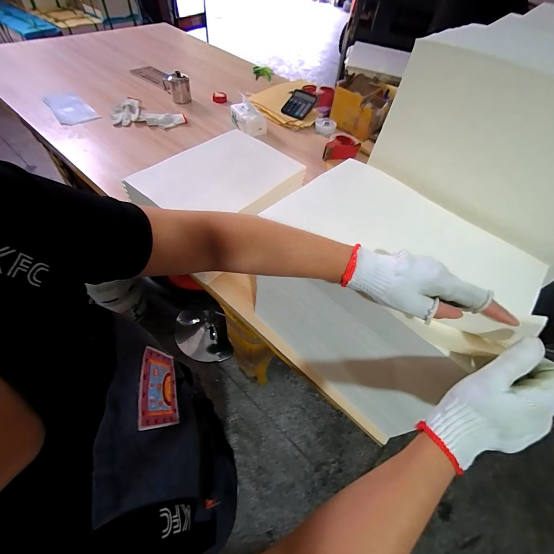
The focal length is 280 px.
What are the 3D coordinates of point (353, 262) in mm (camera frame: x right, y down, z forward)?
(91, -17, 327)

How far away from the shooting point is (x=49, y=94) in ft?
3.872

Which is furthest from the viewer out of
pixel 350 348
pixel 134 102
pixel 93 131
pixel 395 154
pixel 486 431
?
pixel 134 102

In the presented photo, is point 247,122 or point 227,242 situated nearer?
point 227,242

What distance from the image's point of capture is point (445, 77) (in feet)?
1.361

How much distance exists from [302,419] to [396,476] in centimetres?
114.4

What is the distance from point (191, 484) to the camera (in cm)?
28.2

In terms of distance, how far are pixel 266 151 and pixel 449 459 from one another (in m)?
0.759

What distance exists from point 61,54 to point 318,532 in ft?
7.225

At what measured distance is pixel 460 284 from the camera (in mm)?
289

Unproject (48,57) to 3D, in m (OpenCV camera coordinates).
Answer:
(-1.178, -1.129, 1.427)

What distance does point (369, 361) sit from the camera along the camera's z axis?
0.443 meters

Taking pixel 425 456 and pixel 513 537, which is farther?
pixel 513 537

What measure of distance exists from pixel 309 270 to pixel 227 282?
40.8cm

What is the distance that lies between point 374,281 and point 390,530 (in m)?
0.233

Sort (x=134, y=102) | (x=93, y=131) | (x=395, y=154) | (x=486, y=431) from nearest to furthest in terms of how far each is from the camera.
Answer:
(x=486, y=431), (x=395, y=154), (x=93, y=131), (x=134, y=102)

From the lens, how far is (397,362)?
0.391 m

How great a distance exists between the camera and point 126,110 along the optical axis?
3.763ft

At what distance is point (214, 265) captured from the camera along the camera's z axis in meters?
0.376

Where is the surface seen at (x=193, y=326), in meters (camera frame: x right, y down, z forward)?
(-0.467, 0.279, 1.557)

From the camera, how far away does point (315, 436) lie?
1.270 metres

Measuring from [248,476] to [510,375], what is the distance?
1.195 metres

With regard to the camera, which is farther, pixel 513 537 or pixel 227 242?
pixel 513 537
